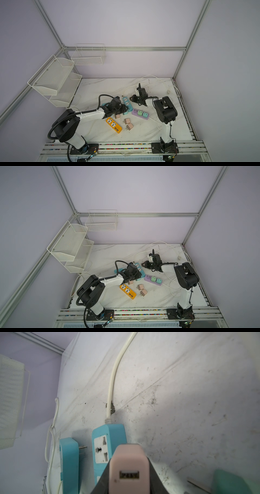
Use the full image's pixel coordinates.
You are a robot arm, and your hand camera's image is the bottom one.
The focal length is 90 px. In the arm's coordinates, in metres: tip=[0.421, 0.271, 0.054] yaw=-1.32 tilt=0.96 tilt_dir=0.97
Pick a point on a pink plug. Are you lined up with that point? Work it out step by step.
Pink plug: at (128, 456)
Going straight down, the gripper lands at: (144, 455)
Gap right in the image ≈ 0.027 m, after correcting for the viewing angle (in raw pixels, the point is left of the landing spot)
Gap up in the image ≈ 0.015 m
Image right, in the arm's axes = (cos(yaw), sin(yaw)) = (cos(-1.32), sin(-1.32)) = (0.248, -0.969)
Image up, in the arm's axes = (-sin(yaw), cos(yaw)) = (0.969, 0.248)
Move = gap right × image right + gap up × image up = 0.027 × (0.248, -0.969) + 0.015 × (0.969, 0.248) = (0.021, -0.022) m
Goal = tip + move = (0.421, 0.271) + (0.021, -0.022) = (0.442, 0.249) m
Length of the move = √(0.021² + (-0.022)²) = 0.030 m
Lined up (within 0.02 m)? 0.030 ≥ 0.02, so no
